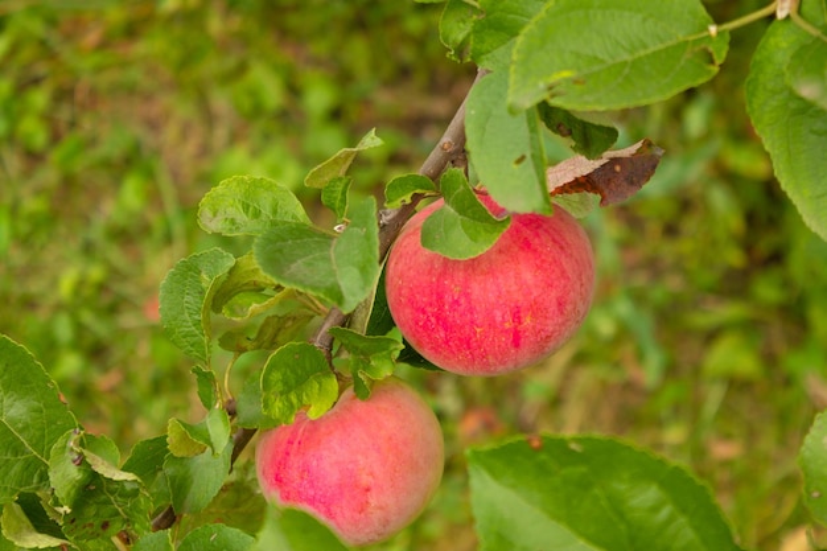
the ripe red apple at (492, 292) physical width: 7.3 cm
lens-to-withered leaf at (607, 173) distance: 49.5 cm
point-to-point distance the ripe red apple at (492, 292)–the withered leaf at (607, 173): 5.9 cm
